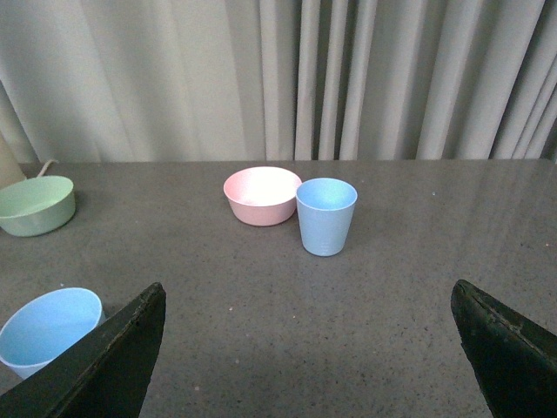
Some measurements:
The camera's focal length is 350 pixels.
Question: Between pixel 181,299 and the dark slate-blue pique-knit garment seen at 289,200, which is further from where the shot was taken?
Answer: Not found.

Question: Need depth of the blue cup seen at 48,329 from the camera. Use centimetres. Digits only.
Answer: 31.7

Question: Tell me which of pixel 350,144 and pixel 319,223 is more distant from the lens.
Answer: pixel 350,144

Question: Pixel 478,372 vs pixel 411,208: is the first one nearer the camera? Return a boolean.
Answer: True

